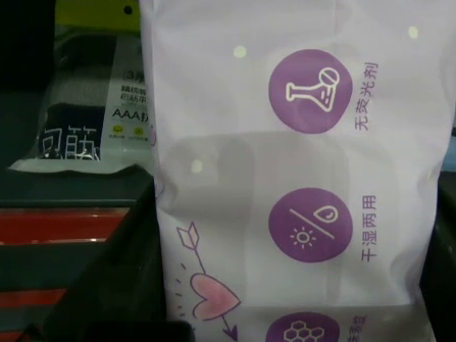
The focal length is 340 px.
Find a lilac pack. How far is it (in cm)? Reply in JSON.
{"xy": [301, 81], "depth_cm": 7.9}
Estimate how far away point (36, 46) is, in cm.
38.7
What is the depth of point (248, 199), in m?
0.084
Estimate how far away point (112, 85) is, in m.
0.338
